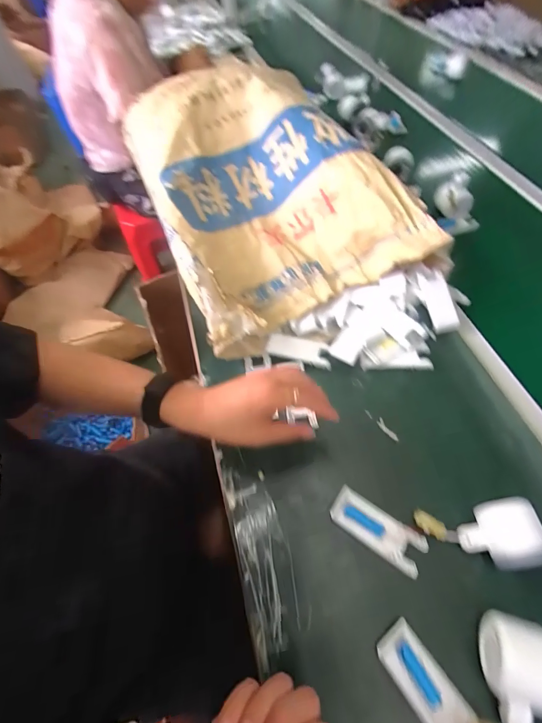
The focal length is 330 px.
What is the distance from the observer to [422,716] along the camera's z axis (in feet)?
1.020

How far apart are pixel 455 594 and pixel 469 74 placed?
149.1 cm

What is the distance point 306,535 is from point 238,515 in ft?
0.279

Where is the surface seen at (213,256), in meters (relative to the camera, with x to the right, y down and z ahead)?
(-0.096, -0.182, 0.570)

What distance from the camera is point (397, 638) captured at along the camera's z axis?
34.1 cm

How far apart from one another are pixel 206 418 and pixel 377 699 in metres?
0.310

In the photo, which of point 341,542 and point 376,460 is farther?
point 376,460

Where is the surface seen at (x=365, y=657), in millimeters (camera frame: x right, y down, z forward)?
(95, 292, 339)

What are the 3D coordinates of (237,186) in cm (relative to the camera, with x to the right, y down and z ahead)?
(-6.6, -35.2, 65.7)

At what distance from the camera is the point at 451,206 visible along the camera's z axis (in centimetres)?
64.2

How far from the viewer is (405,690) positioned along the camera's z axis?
0.321 m

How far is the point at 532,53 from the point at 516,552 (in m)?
1.664

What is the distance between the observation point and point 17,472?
0.286m

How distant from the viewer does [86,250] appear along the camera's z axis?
2.009 meters

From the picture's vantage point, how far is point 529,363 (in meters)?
0.838

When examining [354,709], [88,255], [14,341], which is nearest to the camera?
[354,709]

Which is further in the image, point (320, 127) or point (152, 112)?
point (152, 112)

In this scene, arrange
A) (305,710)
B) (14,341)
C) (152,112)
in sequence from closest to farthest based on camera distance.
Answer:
(305,710), (14,341), (152,112)

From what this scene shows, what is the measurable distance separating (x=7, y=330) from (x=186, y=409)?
0.712 feet

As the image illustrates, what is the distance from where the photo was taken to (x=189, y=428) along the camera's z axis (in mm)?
360

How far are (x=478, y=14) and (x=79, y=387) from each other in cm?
189.6

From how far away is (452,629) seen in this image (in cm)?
34.1

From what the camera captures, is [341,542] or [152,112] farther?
[152,112]
